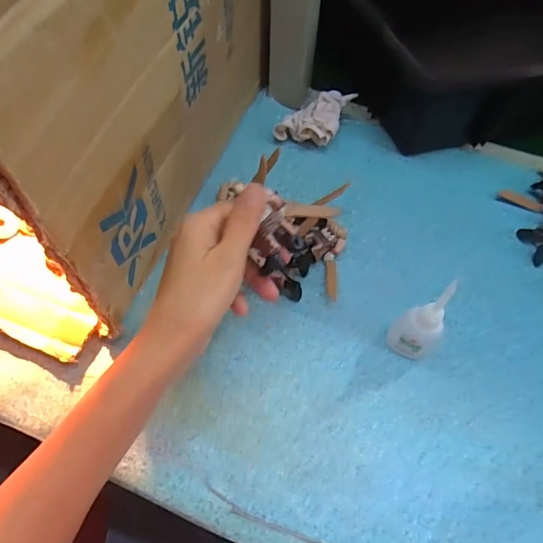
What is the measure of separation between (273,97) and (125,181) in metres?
0.266

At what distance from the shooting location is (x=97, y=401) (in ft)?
0.731

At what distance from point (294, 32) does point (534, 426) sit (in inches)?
15.63

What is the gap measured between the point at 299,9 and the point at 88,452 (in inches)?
15.60

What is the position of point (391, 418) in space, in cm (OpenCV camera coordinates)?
(8.9, 10.9, 31.2)

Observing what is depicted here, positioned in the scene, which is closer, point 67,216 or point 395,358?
point 67,216

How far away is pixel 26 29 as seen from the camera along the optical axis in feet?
0.554

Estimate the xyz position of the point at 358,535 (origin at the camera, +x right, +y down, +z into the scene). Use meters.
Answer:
(0.057, 0.172, 0.275)

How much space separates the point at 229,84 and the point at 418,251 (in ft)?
0.764

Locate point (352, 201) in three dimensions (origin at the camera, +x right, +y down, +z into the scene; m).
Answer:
(0.079, -0.068, 0.411)

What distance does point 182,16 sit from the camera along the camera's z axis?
0.276 metres

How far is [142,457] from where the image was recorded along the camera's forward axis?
295 mm

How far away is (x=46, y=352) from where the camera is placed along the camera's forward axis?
1.040 feet

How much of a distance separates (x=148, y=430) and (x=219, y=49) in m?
0.303

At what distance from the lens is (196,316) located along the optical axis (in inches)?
9.09

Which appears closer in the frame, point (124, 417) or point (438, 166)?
point (124, 417)

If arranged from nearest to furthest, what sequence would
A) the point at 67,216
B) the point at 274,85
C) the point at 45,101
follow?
the point at 45,101 < the point at 67,216 < the point at 274,85

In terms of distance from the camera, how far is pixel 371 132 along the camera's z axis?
0.452m

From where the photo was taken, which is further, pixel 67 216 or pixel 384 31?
pixel 384 31

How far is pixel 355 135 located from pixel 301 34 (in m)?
0.112

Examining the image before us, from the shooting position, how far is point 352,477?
0.292m

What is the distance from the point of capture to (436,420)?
1.024 ft

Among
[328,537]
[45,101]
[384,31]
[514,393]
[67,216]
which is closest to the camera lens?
[45,101]
